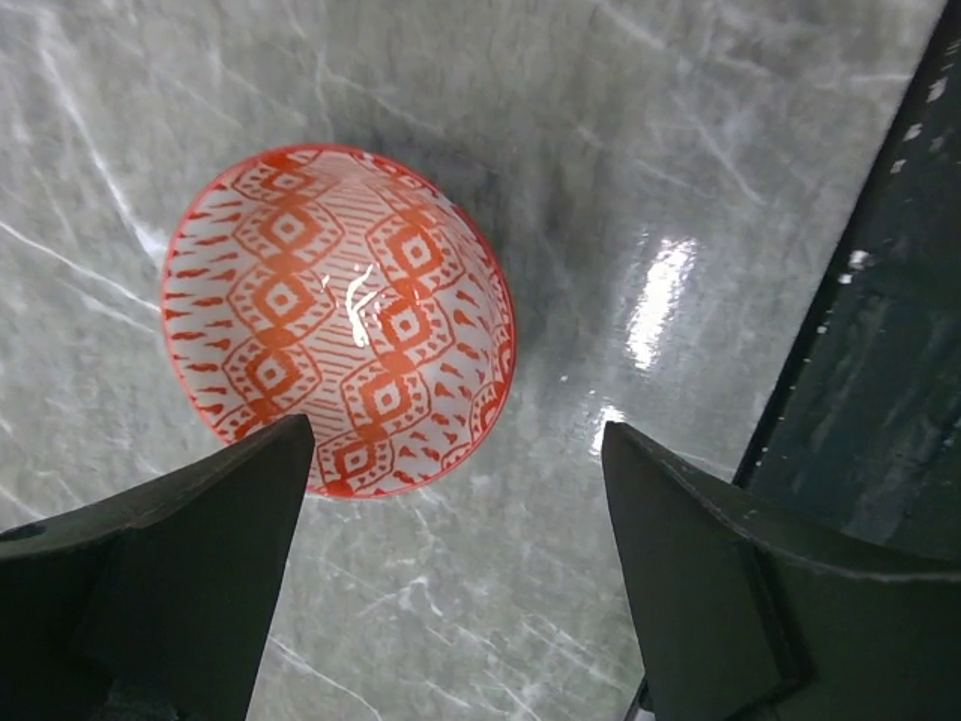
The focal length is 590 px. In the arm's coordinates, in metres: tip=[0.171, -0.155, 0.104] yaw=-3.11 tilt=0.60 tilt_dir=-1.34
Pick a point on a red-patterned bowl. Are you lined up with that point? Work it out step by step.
Red-patterned bowl: pixel (338, 316)
Going straight down, the gripper lands at: (483, 371)
Offset right in the image ≈ -0.063 m
Offset up in the image ≈ 0.009 m
Image right, in the arm's axes = (cos(yaw), sin(yaw)) = (cos(-3.11), sin(-3.11)) = (-1.000, -0.032)
Image up, in the arm's axes = (-sin(yaw), cos(yaw)) = (0.032, -1.000)
Move = offset right × image right + offset up × image up = -0.063 × (-1.000, -0.032) + 0.009 × (0.032, -1.000) = (0.063, -0.007) m
New position = tip + move = (0.171, -0.155) + (0.063, -0.007) = (0.234, -0.162) m
Length of the move = √(0.063² + (-0.007)²) = 0.063 m
Lined up (within 0.02 m)? 0.063 ≥ 0.02, so no
